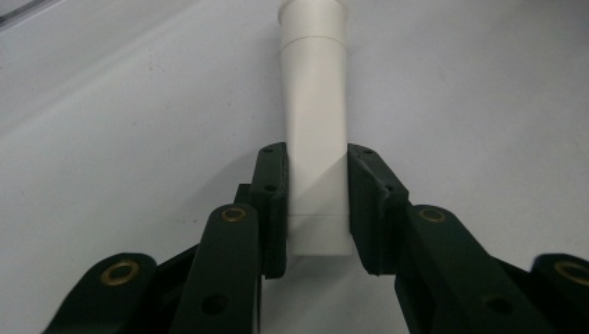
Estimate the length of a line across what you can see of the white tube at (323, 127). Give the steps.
Real size ~ 1.7 cm
Endpoints: (286, 129), (344, 126)
Apparent size = sqrt((344 - 286)**2 + (129 - 126)**2) = 58 px
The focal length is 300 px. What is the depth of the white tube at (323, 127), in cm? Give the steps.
Distance = focal length * real size / apparent size = 300 * 1.7 / 58 = 8.8 cm
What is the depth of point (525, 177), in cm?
12.5
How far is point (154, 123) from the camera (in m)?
0.116
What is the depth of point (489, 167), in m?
0.124
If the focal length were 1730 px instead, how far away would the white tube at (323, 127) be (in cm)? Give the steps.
Distance = focal length * real size / apparent size = 1730 * 1.7 / 58 = 50.7 cm
